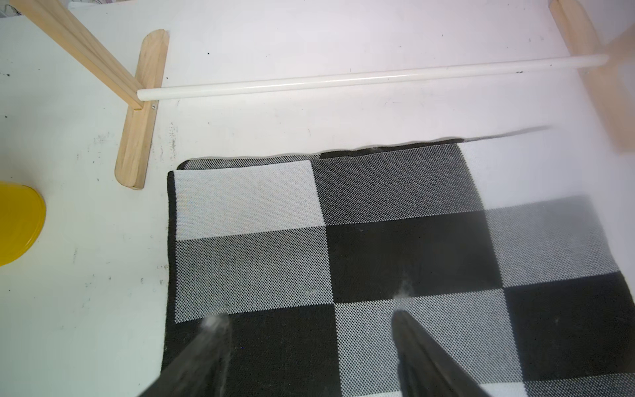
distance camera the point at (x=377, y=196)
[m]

0.247m

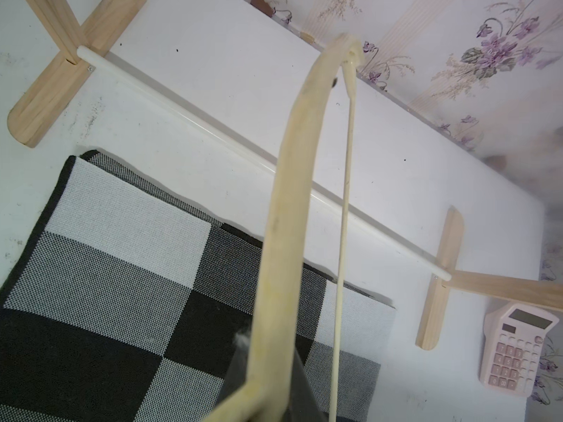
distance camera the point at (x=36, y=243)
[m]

0.219m

